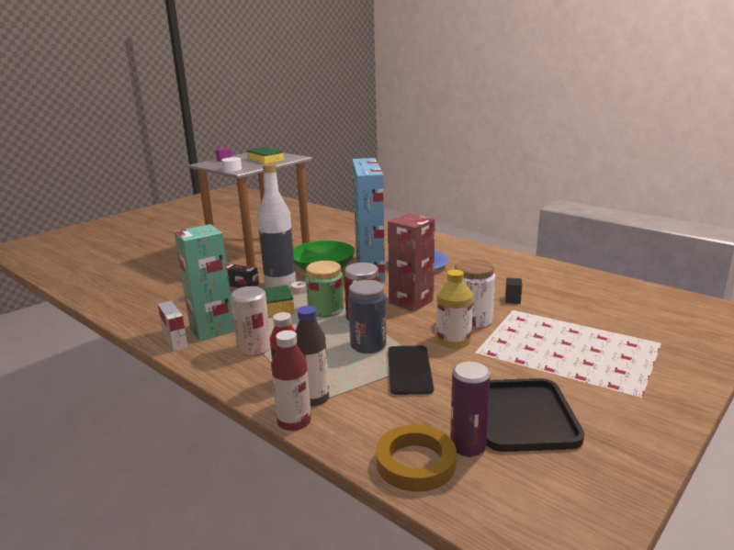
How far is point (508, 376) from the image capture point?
1051 millimetres

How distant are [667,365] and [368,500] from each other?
2.031 ft

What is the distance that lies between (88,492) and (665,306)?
176.7 centimetres

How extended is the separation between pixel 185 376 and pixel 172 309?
0.16m

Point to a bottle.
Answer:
(454, 312)

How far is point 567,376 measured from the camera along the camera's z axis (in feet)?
3.43

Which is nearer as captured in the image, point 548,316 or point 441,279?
point 548,316

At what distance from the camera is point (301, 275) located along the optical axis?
1514 mm

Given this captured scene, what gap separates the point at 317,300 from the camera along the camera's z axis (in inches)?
49.84

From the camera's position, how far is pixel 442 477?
80.3 cm

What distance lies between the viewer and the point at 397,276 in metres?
1.30

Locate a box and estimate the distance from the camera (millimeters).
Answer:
(411, 261), 1259 millimeters

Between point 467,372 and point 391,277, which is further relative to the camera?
point 391,277

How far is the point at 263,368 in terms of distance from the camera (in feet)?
3.61

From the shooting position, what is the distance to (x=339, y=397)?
1.01 m

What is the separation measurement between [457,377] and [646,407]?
364mm

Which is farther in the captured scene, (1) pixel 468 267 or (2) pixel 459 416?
(1) pixel 468 267

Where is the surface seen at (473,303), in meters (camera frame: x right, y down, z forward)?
(0.215, 0.058, 1.192)

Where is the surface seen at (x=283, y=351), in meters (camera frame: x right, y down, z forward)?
(-0.126, 0.115, 0.888)
